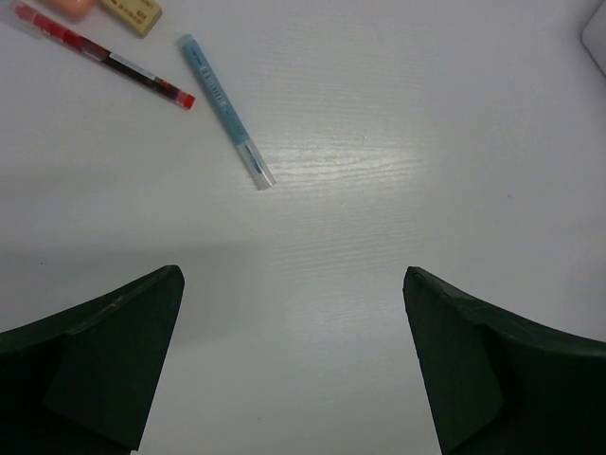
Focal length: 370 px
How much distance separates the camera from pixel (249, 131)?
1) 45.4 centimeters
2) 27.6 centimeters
2
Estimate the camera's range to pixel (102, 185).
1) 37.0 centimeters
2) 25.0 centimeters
2
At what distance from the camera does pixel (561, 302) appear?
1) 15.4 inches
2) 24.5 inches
1
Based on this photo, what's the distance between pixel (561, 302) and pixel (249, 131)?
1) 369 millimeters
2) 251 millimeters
1
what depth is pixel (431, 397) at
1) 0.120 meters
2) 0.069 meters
1
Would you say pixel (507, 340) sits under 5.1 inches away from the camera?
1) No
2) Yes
2
